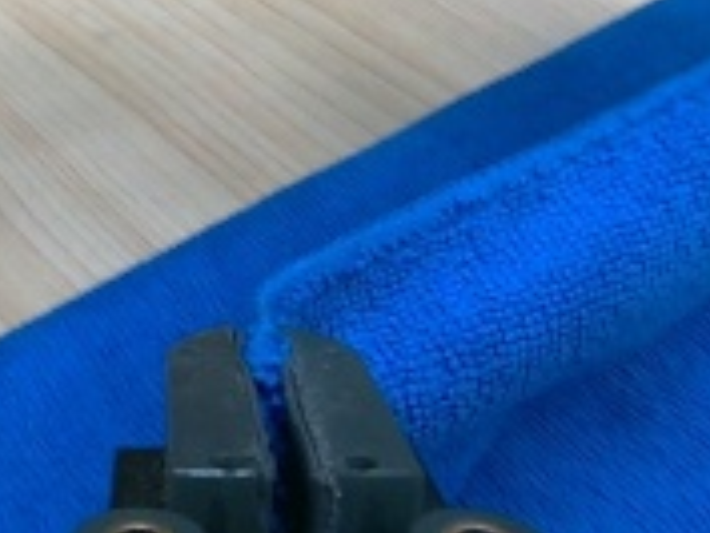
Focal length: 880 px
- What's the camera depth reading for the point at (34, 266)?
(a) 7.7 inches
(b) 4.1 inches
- (a)
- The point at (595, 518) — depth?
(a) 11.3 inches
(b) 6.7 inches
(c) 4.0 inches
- (b)
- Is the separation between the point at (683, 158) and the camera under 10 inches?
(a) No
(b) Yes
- (b)
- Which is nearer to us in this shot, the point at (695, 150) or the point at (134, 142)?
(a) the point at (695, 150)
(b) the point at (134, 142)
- (a)
